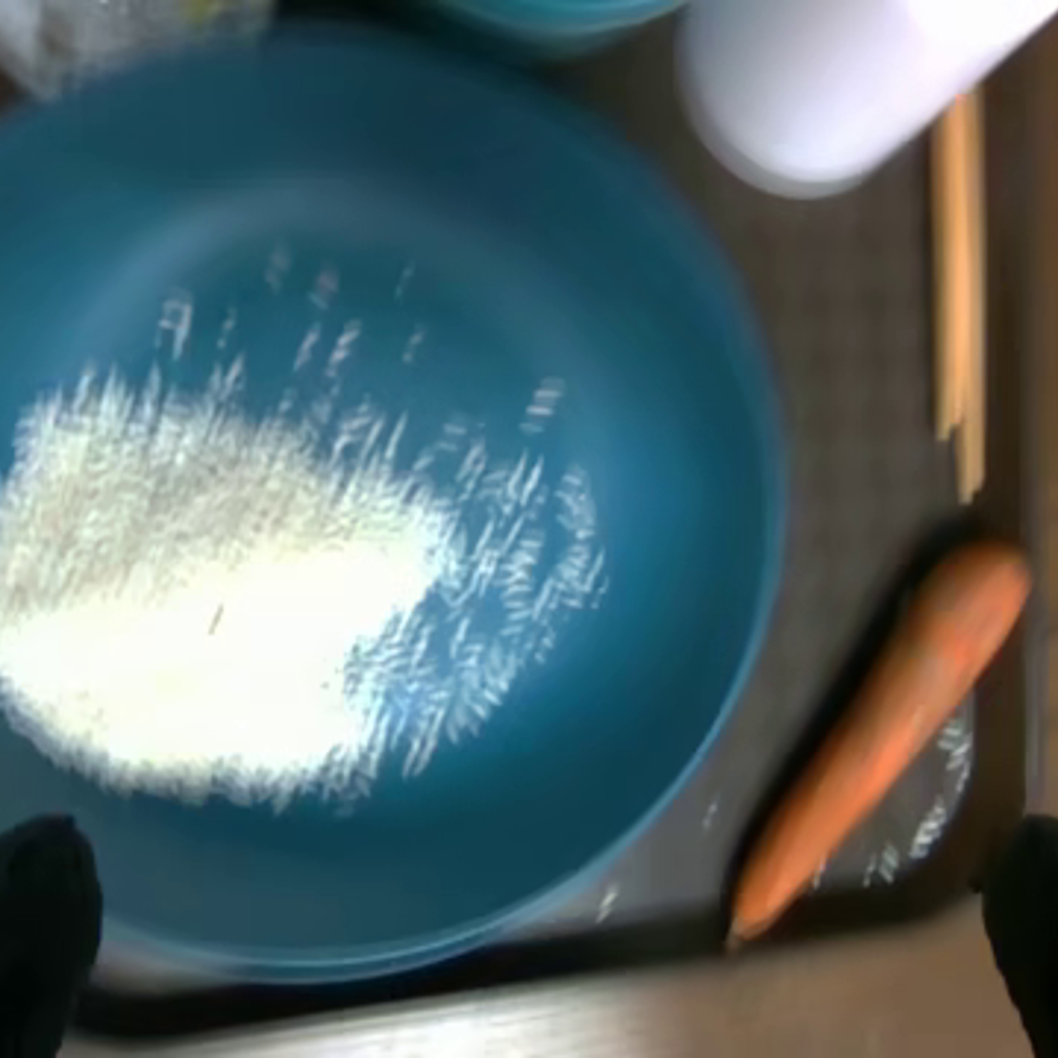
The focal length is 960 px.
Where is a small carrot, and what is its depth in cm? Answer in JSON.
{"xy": [965, 606], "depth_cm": 26.1}
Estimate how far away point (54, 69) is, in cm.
22.6
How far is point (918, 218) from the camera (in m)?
0.278
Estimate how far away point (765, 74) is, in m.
0.233
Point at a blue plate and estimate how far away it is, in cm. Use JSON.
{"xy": [318, 186], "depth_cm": 23.2}
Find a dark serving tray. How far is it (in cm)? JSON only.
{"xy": [830, 254], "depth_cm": 27.3}
